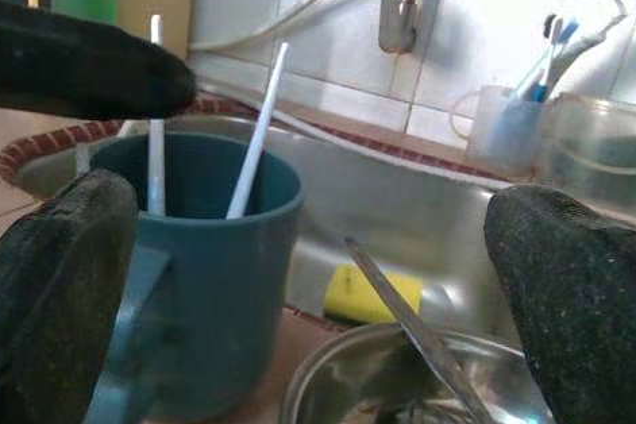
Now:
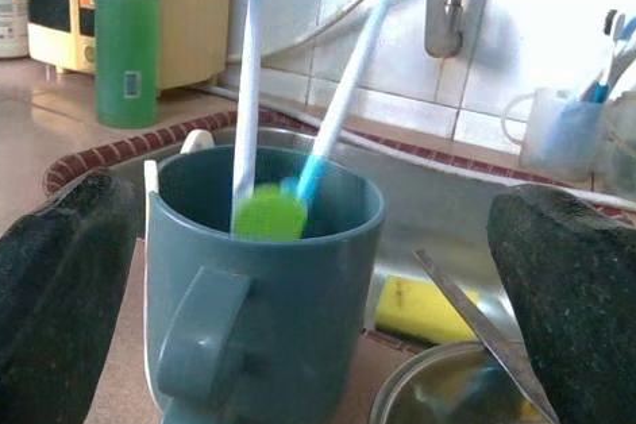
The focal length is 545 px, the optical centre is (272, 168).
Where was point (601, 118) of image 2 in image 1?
[540, 116]
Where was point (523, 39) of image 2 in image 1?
[472, 39]
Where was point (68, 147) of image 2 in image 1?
[21, 130]
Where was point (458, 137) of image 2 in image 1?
[410, 131]
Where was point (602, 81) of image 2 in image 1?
[542, 82]
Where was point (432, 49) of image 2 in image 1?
[386, 44]
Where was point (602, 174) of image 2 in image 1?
[539, 170]
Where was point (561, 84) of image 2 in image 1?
[504, 83]
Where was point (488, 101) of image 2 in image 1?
[438, 97]
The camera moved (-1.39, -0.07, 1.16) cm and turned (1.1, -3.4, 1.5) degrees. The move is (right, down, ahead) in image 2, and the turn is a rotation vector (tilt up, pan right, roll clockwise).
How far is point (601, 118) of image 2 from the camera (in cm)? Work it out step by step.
Same point in image 1: (540, 116)
Lens distortion: small
Without the rotation = (540, 116) rotated by (-1.1, 3.4, -1.5) degrees = (579, 117)
Disparity in x = 579 − 601 = -22 px
Pixels from centre = 579 − 272 = 307 px
Depth = (focal length × move right − pixels from centre × move ahead) / disparity = (545 × (-1.39) − 307 × 1.16) / (-22) = (-757.55 − 356.12) / (-22) = -1113.67 / (-22) = 50.6 cm
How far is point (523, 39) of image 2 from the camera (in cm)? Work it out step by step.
Same point in image 1: (472, 39)
Lens distortion: small
Without the rotation = (472, 39) rotated by (-1.1, 3.4, -1.5) degrees = (505, 41)
Disparity in x = 505 − 523 = -18 px
Pixels from centre = 505 − 272 = 233 px
Depth = (focal length × move right − pixels from centre × move ahead) / disparity = (545 × (-1.39) − 233 × 1.16) / (-18) = (-757.55 − 270.28) / (-18) = -1027.83 / (-18) = 57.1 cm
